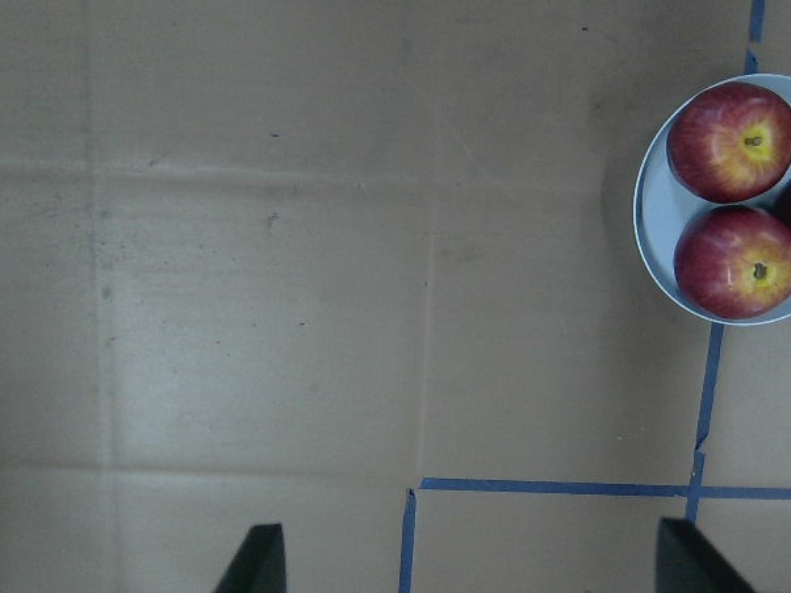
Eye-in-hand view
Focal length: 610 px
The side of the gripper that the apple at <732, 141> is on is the right.
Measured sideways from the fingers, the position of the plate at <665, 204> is 17.1 centimeters to the right.
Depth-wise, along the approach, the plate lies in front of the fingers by 30.9 centimeters.
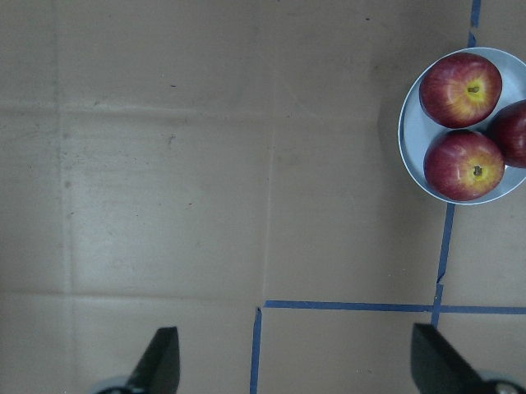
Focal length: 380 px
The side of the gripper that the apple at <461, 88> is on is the right.
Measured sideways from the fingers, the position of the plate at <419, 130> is 17.3 centimeters to the right.
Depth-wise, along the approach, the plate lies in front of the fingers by 30.8 centimeters.
